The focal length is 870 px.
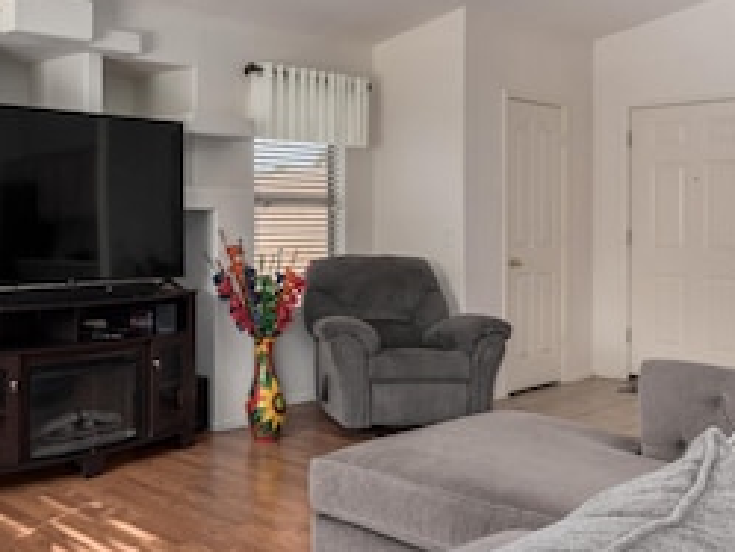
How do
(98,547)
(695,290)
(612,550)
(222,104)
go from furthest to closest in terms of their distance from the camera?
(695,290), (222,104), (98,547), (612,550)

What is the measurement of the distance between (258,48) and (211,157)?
73 cm

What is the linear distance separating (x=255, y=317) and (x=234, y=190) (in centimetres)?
74

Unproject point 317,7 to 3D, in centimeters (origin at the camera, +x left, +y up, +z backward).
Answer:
(31, 155, -497)

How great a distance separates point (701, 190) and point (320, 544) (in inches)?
181

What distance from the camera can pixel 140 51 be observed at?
436 centimetres

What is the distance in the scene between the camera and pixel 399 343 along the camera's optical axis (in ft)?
16.8

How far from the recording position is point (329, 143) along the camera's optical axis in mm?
5483

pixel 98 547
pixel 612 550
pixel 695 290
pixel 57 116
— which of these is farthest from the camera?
pixel 695 290

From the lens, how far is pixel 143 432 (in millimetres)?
4090

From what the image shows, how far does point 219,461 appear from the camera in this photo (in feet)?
13.6

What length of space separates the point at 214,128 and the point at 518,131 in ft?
7.42

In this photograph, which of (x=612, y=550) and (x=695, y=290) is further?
(x=695, y=290)

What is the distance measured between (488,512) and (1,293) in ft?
7.56

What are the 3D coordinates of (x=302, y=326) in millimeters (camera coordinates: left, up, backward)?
(427, -298, -5335)

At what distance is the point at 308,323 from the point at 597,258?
263cm

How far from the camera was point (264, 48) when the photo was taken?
201 inches

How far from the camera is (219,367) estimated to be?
4.79 metres

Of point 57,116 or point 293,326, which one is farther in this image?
point 293,326

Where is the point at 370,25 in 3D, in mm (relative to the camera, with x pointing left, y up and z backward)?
(12, 1570, -5457)

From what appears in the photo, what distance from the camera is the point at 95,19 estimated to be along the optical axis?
4.18 meters

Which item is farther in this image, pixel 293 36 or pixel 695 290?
pixel 695 290

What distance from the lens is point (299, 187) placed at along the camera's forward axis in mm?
5466
